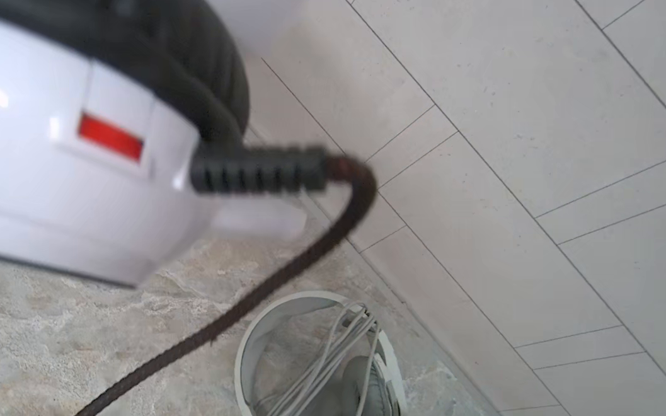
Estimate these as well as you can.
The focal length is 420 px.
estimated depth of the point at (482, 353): 677 mm.
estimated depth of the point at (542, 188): 532 mm.
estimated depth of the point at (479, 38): 484 mm.
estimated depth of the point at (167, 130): 74 mm.
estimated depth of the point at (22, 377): 312 mm.
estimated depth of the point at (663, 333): 555 mm.
